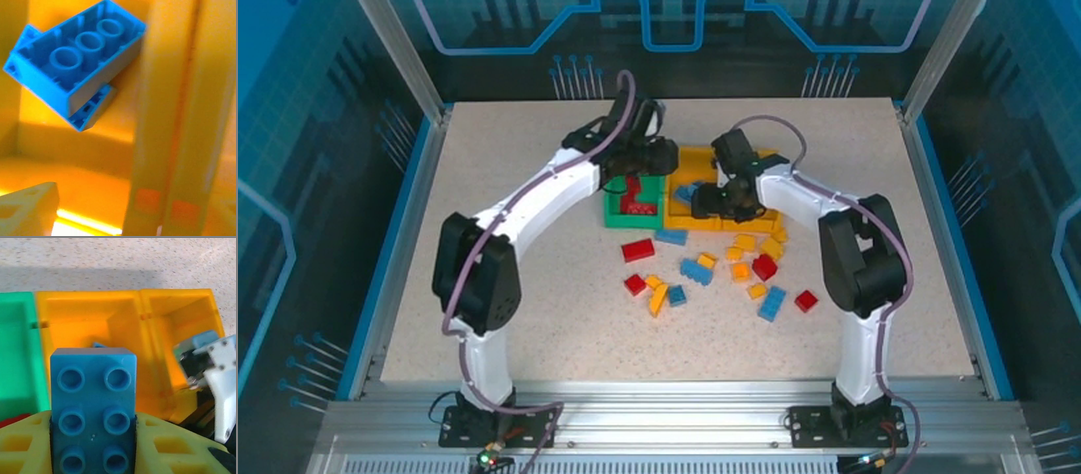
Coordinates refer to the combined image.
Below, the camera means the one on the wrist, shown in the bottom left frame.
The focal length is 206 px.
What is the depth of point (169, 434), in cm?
6.9
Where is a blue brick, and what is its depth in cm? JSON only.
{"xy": [94, 416], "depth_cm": 7.6}
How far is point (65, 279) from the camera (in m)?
0.301
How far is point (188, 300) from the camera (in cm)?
28.5
